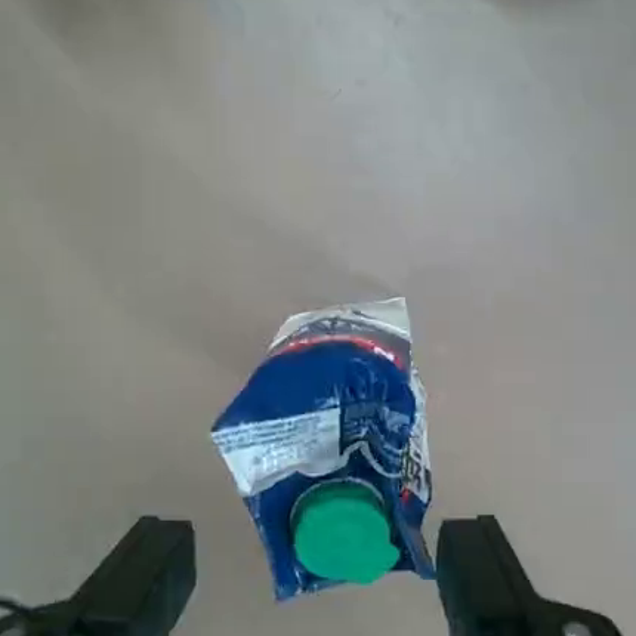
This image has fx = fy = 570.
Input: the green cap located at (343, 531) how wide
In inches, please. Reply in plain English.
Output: A gripper closing on the green cap located at (343, 531) needs an opening of about 1.1 in.
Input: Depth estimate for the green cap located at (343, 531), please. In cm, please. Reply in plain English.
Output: Looking through the camera, the green cap located at (343, 531) is about 17.1 cm away.
